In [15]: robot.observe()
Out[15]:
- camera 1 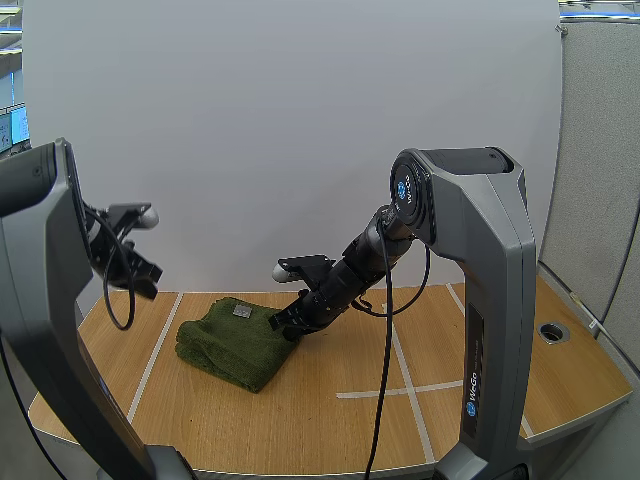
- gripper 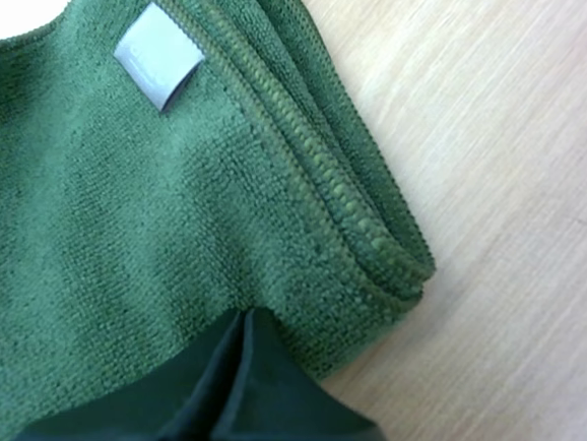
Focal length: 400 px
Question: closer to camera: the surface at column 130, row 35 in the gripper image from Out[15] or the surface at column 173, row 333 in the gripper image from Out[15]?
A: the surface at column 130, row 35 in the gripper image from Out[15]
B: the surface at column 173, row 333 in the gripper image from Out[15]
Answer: B

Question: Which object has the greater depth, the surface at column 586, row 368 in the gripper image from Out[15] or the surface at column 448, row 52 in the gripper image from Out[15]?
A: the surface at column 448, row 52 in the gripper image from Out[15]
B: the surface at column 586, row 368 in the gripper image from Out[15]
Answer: A

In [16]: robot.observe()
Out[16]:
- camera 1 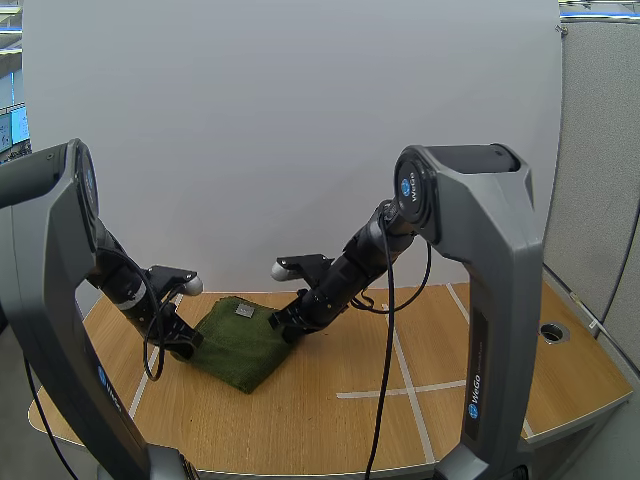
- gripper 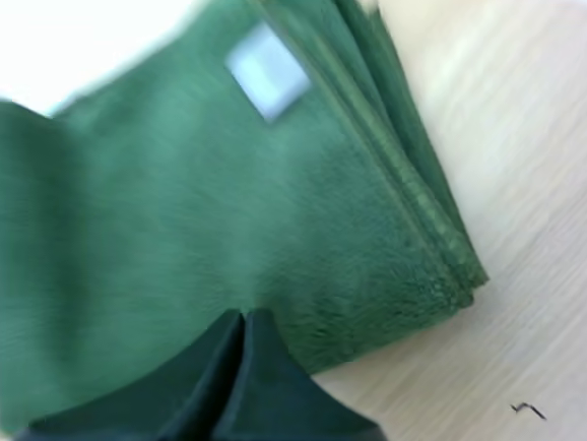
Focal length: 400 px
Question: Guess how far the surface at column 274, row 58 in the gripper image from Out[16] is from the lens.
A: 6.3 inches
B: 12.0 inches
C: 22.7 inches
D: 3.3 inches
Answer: A

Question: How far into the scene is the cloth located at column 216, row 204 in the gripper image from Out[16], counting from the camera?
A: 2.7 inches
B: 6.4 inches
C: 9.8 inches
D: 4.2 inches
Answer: B

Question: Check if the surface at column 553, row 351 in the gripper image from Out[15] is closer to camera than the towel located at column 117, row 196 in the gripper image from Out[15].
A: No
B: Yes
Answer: B

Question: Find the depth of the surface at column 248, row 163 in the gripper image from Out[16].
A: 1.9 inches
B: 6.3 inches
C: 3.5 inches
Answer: B

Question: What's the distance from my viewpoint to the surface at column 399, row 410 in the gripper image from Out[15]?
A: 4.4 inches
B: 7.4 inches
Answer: A

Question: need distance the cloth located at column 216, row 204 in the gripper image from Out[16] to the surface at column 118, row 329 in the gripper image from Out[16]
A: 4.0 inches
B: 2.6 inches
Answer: B

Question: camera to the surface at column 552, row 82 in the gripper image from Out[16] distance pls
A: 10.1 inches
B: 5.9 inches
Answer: B

